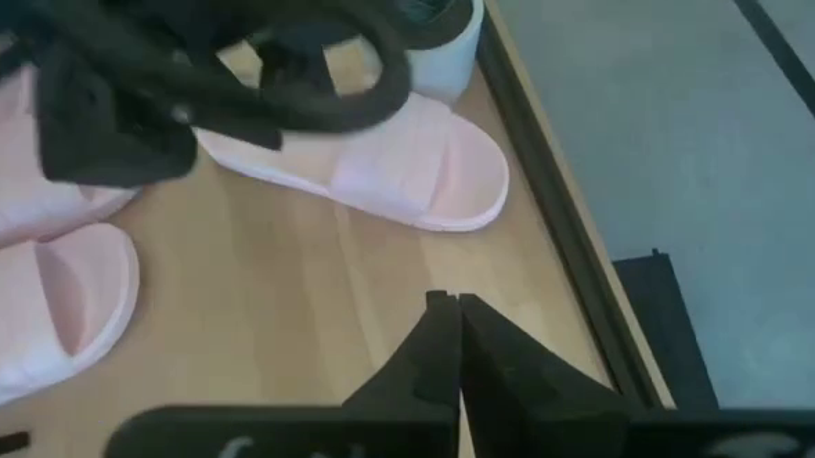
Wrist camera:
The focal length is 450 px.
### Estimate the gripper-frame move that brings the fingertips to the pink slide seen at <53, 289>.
26.1 centimeters to the left; 8.3 centimeters down; 18.6 centimeters forward.

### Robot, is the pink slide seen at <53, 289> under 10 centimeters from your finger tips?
No.

